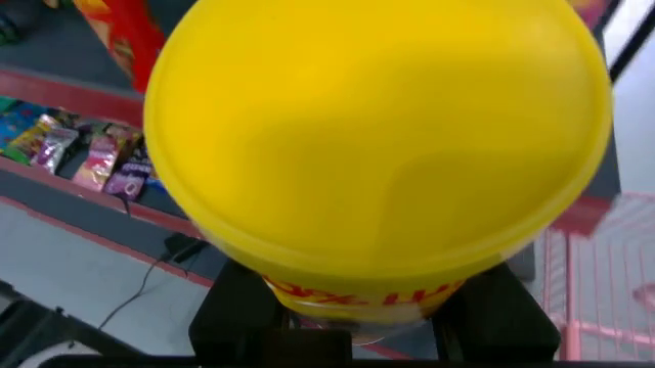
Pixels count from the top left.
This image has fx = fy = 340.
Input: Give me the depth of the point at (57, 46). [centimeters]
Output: 54.0 centimeters or so.
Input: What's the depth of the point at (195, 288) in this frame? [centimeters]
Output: It's 122.4 centimeters away.
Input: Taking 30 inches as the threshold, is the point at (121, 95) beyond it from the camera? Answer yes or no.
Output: no
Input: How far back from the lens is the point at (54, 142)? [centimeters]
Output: It's roughly 101.3 centimeters from the lens.
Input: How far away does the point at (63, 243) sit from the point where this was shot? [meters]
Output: 1.387 meters or so.
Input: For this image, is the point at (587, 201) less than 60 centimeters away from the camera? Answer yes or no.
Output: yes
